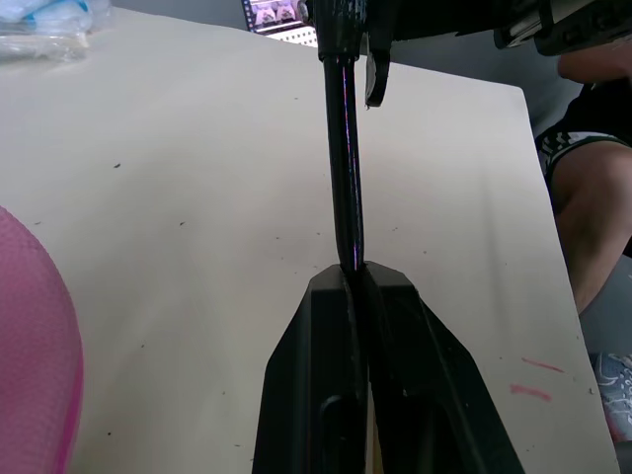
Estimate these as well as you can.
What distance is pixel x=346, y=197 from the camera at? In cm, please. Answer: 9.0
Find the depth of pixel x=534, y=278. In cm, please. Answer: 25.9
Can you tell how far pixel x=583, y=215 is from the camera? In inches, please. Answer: 32.7
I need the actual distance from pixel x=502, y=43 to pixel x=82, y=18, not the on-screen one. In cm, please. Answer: 54.4
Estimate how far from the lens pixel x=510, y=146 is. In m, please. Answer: 0.393
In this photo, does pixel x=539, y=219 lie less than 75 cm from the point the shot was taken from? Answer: yes
